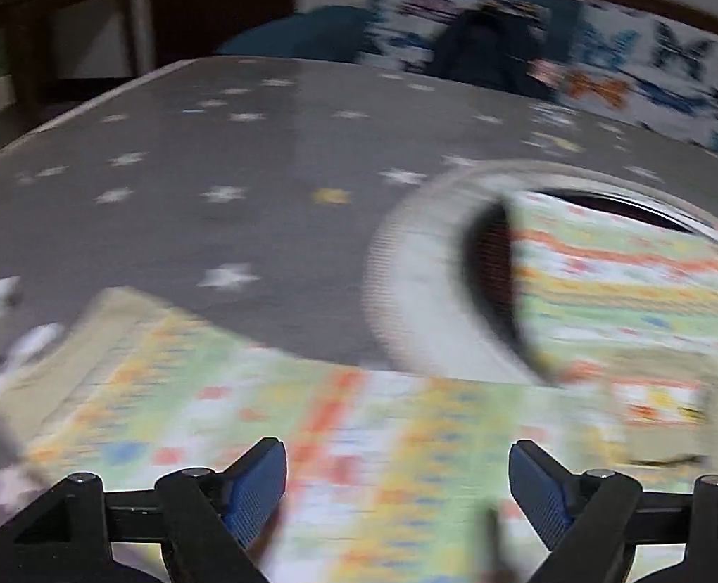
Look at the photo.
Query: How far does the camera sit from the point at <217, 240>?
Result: around 0.307 m
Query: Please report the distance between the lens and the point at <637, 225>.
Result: around 0.338 m
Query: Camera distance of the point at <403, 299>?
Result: around 0.270 m
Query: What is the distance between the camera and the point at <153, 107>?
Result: around 0.513 m
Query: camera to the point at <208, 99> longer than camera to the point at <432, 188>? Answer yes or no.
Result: yes
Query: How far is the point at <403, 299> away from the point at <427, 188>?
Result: around 0.125 m
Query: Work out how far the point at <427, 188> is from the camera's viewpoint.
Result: around 0.365 m
